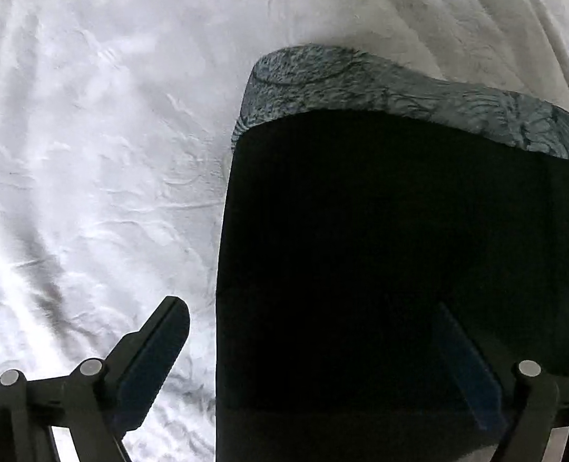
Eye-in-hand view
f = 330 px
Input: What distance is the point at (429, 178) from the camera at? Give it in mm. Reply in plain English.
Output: Looking through the camera, the point at (429, 178) is about 125 mm away.
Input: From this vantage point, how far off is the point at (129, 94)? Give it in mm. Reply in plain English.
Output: In this image, the depth of the point at (129, 94) is roughly 138 mm.
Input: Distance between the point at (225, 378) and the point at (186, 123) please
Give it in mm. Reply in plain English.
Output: Between the point at (225, 378) and the point at (186, 123), the distance is 109 mm.
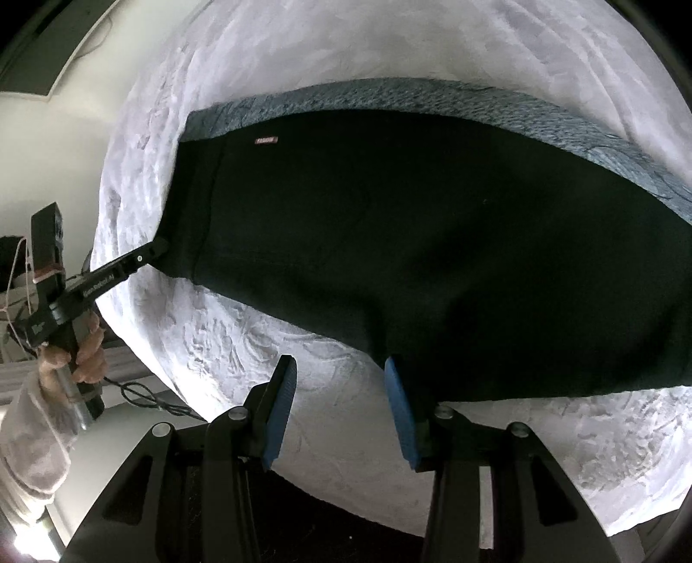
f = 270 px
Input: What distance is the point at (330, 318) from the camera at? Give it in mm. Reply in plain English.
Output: Looking through the camera, the point at (330, 318) is about 167 mm away.
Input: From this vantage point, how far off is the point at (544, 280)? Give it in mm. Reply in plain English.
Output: In this image, the depth of the point at (544, 280) is roughly 115 mm.
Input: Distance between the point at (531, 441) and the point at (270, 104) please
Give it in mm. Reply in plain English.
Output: Between the point at (531, 441) and the point at (270, 104), the distance is 256 mm.
